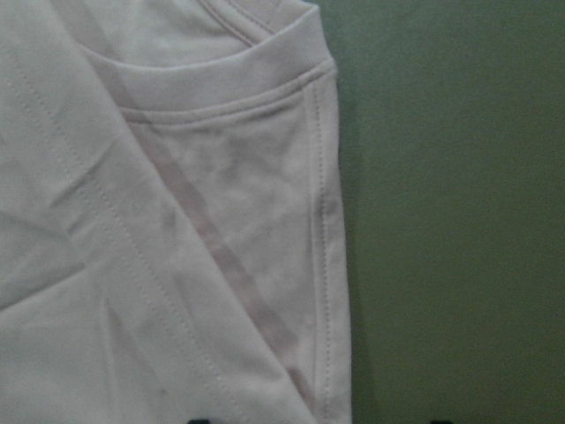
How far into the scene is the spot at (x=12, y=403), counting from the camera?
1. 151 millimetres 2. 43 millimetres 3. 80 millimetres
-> 1. 151 millimetres
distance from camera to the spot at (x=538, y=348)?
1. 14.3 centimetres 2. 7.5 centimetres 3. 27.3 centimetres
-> 1. 14.3 centimetres
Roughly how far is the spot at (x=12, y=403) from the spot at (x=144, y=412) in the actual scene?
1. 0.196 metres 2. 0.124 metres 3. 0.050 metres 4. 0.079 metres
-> 3. 0.050 metres
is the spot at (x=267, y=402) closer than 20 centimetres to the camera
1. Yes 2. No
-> 1. Yes
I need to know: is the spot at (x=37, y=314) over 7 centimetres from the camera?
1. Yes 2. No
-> 1. Yes
